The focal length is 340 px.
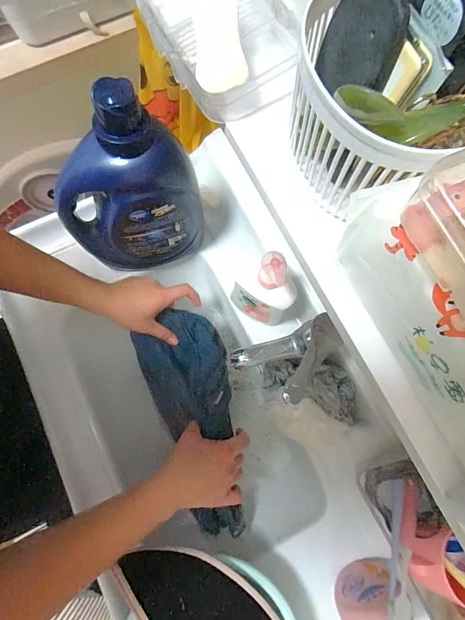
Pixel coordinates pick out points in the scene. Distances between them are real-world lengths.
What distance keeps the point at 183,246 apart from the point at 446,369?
1.488 ft

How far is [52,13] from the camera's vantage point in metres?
0.601

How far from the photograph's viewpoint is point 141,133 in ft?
1.167

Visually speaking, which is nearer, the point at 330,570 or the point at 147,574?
the point at 147,574

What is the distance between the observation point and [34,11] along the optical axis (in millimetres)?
588

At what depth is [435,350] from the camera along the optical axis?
0.532 ft

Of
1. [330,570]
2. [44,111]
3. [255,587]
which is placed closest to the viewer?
[255,587]

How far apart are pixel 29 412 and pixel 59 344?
0.112m

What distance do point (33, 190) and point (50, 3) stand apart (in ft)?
1.038

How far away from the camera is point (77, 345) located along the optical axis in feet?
1.809

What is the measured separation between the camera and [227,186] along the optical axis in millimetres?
600

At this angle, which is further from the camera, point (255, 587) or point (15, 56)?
point (15, 56)

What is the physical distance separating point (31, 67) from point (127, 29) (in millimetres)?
199

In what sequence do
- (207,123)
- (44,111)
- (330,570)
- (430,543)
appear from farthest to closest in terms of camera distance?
(44,111), (207,123), (330,570), (430,543)

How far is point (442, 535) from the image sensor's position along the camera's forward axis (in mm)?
380

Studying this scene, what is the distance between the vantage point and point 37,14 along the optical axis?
0.595 metres

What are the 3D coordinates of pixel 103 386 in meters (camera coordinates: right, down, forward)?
(-0.216, 0.128, 0.560)

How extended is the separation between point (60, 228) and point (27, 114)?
32.9 centimetres

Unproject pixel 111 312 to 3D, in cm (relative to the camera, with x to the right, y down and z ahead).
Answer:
(-17.0, 0.4, 47.3)

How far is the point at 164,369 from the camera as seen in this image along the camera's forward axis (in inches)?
21.05

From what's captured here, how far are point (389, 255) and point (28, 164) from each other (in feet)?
2.180

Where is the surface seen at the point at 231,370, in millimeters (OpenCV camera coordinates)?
(-2, 118, 649)
